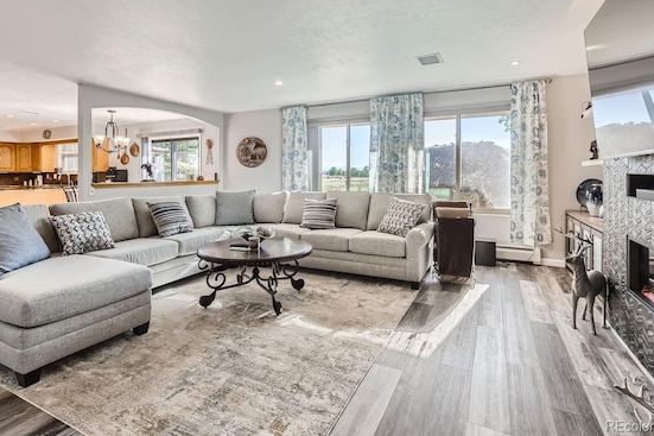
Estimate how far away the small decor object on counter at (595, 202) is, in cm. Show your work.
Opposite edges: (593, 183), (594, 217)
Actual size ≈ 37.5 cm
Size in pixels = √((594 - 593)² + (217 - 183)²) = 34 px
Focal length ≈ 350 px
Depth = focal length · actual size / size in pixels = 350 · 37.5 / 34 = 386.0 cm
